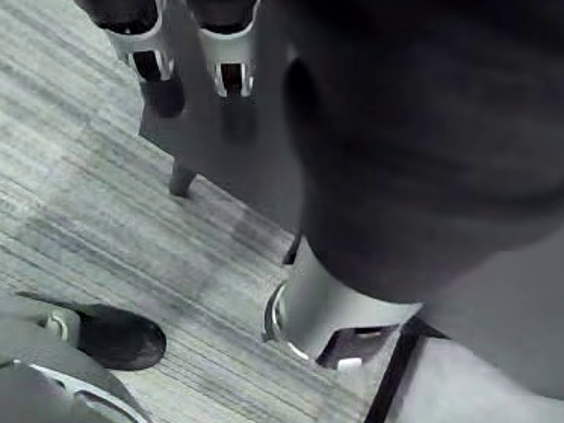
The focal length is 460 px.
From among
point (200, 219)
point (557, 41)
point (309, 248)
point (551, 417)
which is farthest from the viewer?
point (200, 219)

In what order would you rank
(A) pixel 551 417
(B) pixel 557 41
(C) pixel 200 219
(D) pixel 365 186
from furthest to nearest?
(C) pixel 200 219 → (A) pixel 551 417 → (D) pixel 365 186 → (B) pixel 557 41

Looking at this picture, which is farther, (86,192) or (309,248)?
(86,192)

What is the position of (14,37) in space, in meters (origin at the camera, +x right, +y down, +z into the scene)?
(-0.343, -0.225, 0.586)

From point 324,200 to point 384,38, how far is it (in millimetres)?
37

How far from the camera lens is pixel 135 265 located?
609 millimetres

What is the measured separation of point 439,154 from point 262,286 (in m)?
0.615

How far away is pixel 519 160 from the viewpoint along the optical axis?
0.196 ft

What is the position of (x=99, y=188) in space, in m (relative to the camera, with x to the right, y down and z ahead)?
(-0.239, -0.031, 0.602)

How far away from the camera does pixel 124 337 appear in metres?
0.561

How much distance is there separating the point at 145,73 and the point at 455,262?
134mm

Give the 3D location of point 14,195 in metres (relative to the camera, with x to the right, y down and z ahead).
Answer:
(-0.330, -0.020, 0.571)

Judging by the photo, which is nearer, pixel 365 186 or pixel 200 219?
pixel 365 186

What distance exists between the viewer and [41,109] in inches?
23.17

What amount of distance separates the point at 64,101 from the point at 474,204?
632 mm

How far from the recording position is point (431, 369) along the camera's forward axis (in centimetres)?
70.0

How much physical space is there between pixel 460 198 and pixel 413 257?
0.85 inches

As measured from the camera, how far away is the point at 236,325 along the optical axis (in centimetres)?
64.9

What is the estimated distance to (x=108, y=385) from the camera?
9.04 inches

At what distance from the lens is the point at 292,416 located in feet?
2.173

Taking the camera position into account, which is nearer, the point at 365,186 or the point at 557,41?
the point at 557,41

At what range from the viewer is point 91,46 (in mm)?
615

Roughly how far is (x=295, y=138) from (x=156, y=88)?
11.3 centimetres
